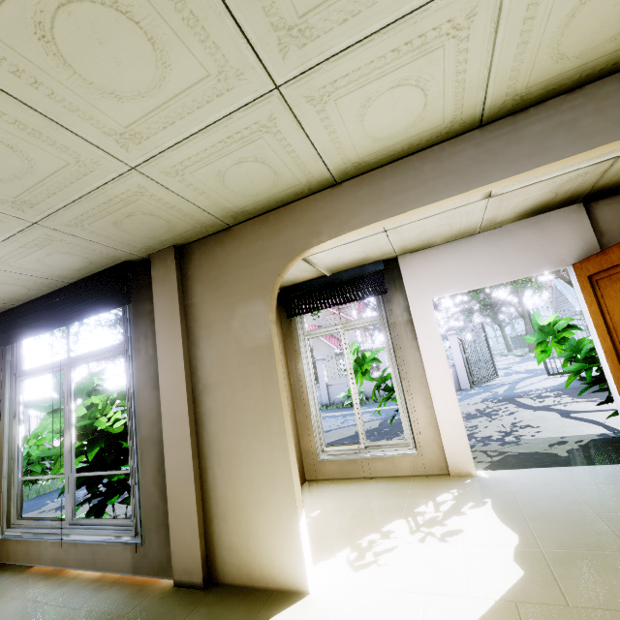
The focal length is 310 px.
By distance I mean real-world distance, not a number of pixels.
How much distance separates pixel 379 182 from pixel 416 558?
2749 millimetres

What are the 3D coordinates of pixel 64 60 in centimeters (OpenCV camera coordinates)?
(-99, -100, 124)

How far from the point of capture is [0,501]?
3.55m

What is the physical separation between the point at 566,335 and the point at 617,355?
5.99 feet

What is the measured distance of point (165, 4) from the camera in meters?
1.12

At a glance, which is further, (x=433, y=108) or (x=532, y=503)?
(x=532, y=503)

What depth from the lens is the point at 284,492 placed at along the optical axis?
224 centimetres

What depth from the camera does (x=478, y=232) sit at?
3805mm

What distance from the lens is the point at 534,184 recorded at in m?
2.86

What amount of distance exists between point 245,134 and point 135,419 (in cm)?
261

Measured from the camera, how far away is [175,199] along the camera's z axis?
2230 mm

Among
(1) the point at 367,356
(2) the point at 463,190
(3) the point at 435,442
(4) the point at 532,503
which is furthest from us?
(1) the point at 367,356

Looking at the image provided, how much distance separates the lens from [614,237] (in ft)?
11.0

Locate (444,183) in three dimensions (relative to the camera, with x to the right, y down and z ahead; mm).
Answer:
(894, -843, 2066)

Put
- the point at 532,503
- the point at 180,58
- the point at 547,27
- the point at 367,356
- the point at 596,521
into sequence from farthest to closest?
the point at 367,356 > the point at 532,503 > the point at 596,521 > the point at 547,27 > the point at 180,58

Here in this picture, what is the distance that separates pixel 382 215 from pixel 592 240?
2825 millimetres

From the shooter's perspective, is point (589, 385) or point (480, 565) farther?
point (589, 385)

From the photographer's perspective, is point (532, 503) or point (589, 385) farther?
point (589, 385)

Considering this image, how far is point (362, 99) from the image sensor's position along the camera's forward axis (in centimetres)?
167

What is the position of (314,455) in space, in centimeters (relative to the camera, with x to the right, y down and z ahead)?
(6, 204, 434)

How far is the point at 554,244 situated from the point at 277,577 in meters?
4.20

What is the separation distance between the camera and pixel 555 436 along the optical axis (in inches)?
215

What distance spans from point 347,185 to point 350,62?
92cm
